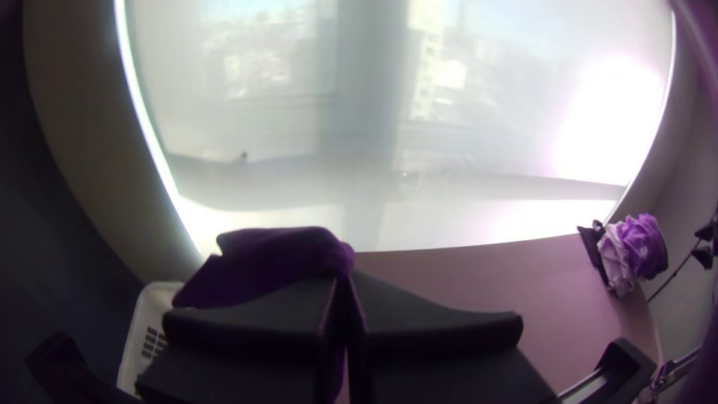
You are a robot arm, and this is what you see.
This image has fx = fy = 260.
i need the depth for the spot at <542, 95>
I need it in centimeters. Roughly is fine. I'd say 43 centimeters.
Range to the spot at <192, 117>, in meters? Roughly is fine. Around 0.45 meters.
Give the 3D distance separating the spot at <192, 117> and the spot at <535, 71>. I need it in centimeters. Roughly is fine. I get 76 centimeters.
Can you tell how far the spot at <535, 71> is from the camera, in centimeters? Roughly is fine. Around 40 centimeters.
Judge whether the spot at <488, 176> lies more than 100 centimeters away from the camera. nope
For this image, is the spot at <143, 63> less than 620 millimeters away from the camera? yep
